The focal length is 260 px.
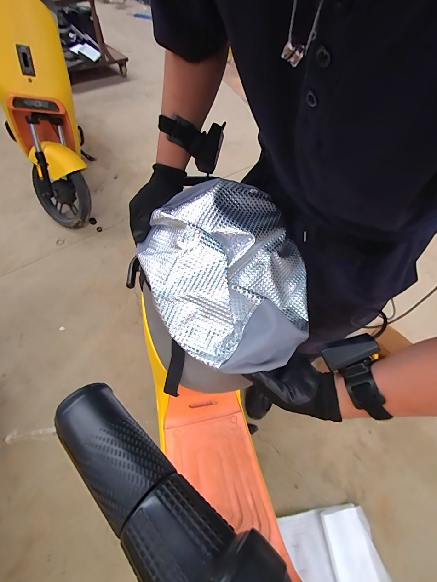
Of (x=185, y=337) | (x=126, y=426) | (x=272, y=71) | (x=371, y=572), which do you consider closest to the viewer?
(x=126, y=426)

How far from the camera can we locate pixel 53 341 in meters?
1.211

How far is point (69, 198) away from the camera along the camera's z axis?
1.535 metres

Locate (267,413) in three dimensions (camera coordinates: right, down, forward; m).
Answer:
(0.194, 0.493, 1.041)

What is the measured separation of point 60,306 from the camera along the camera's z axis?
4.404ft

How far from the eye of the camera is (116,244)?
1584 mm

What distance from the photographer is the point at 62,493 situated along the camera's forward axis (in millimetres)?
950

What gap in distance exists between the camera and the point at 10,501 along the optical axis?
89.4 centimetres

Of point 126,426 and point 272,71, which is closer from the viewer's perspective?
point 126,426

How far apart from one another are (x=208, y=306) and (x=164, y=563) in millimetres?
282

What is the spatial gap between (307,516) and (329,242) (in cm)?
95.0

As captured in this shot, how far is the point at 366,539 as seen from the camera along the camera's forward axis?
2.714 feet

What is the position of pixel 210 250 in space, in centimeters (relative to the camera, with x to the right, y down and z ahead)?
(-1.1, -5.9, 37.4)

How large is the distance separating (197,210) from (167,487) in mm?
351

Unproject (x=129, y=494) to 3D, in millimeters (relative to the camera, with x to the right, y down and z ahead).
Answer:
(-41, 95, 121)

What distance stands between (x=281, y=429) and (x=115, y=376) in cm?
72.7

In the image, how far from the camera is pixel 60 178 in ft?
4.875

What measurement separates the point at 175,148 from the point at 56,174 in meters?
1.414

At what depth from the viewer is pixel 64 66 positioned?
1276mm

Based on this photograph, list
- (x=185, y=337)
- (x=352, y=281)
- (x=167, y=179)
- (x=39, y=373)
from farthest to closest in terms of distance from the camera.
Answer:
(x=39, y=373)
(x=352, y=281)
(x=167, y=179)
(x=185, y=337)

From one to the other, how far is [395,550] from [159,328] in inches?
45.35

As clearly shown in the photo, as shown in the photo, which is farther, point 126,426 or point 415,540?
point 415,540

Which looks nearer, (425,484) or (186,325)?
(186,325)
